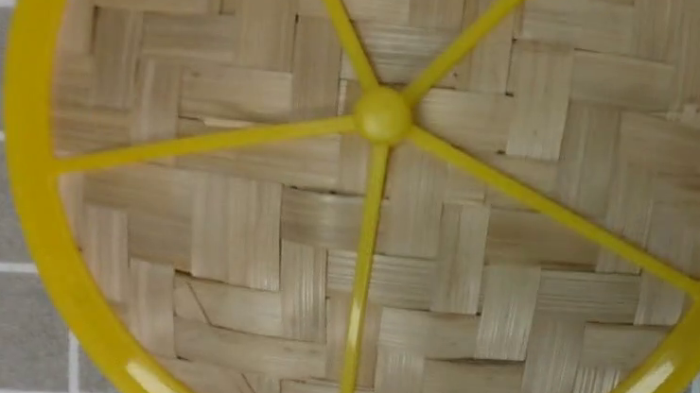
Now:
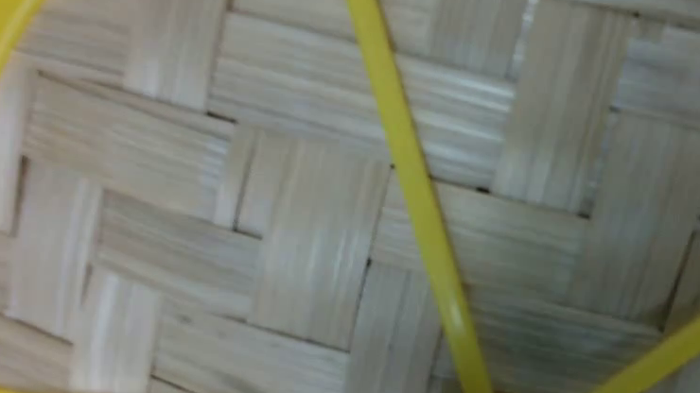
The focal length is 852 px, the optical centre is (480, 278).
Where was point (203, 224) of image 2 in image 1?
[203, 15]
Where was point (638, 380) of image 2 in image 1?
[451, 58]
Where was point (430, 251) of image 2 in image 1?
[329, 3]
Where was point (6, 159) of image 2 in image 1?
[84, 11]
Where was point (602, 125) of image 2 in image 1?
out of view
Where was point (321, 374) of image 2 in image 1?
[276, 89]
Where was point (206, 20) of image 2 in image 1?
out of view
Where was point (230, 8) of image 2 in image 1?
out of view
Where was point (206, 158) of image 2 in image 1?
out of view
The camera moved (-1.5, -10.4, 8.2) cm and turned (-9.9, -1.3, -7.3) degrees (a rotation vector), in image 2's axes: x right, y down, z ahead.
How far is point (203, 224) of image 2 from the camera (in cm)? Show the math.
Match in image 1: (203, 15)
Lens distortion: small
Without the rotation = (203, 15) rotated by (9.9, 1.3, 7.3) degrees = (252, -190)
Shift in y = -190 - 224 = -414 px
Pixels from centre = -190 - 278 = -468 px
Depth = (focal length * move down - pixels from centre * move ahead) / shift = (852 * (-10.4) - (-468) * 8.2) / (-414) = (-8860.8 - (-3837.6)) / (-414) = -5023.2 / (-414) = 12.1 cm
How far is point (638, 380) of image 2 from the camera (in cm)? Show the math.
Match in image 1: (451, 58)
Lens distortion: small
Without the rotation = (451, 58) rotated by (9.9, 1.3, 7.3) degrees = (509, -108)
Shift in y = -108 - 380 = -488 px
Pixels from centre = -108 - 278 = -386 px
Depth = (focal length * move down - pixels from centre * move ahead) / shift = (852 * (-10.4) - (-386) * 8.2) / (-488) = (-8860.8 - (-3165.2)) / (-488) = -5695.6 / (-488) = 11.7 cm
